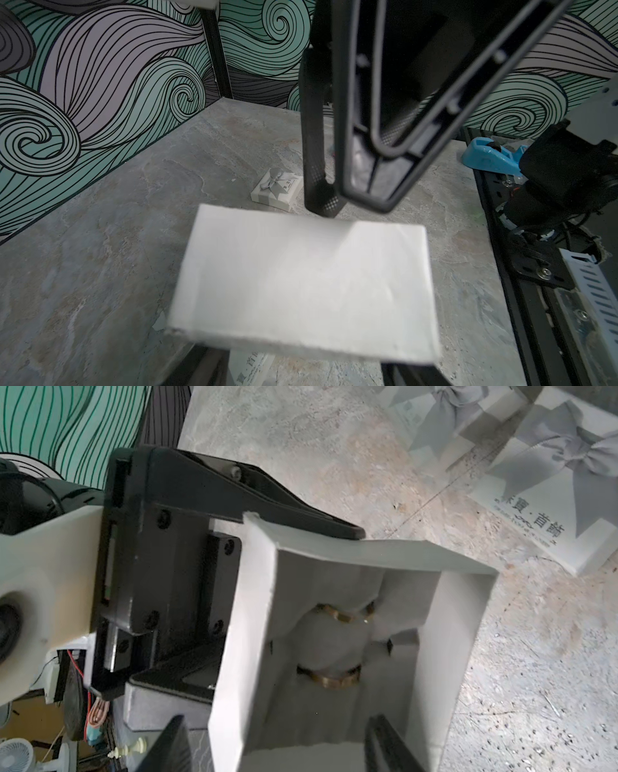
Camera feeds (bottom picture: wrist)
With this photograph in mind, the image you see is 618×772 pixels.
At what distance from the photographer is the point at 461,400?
0.247 metres

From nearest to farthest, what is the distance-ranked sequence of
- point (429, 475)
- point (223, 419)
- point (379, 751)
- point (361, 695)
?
point (379, 751) → point (361, 695) → point (429, 475) → point (223, 419)

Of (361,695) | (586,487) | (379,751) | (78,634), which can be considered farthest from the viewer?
(586,487)

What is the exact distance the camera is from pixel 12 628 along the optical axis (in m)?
0.096

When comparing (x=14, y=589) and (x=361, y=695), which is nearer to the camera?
(x=14, y=589)

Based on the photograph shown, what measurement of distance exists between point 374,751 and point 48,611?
0.095 m

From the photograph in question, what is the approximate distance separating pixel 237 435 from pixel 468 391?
32.8 centimetres

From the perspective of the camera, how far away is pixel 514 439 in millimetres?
232

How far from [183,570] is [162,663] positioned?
0.122 feet

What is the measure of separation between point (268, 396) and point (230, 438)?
0.297 feet

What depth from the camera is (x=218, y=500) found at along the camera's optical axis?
134 millimetres

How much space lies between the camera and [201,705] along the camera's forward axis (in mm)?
144

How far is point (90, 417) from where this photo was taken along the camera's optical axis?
1.899 ft

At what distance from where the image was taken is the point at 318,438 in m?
0.390

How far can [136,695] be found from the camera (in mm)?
145

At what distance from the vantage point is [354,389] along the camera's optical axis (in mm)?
356

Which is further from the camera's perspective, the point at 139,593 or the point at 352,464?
the point at 352,464

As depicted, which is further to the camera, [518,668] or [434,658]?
[518,668]

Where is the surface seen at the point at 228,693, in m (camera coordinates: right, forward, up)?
(-0.024, 0.116, -0.031)

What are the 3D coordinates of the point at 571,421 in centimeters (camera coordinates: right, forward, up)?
(13.8, 20.9, 8.0)

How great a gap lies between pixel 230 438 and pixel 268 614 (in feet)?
1.512

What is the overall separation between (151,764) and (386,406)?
278 millimetres

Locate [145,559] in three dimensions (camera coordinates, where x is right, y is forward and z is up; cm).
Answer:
(-6.4, 14.3, 0.7)
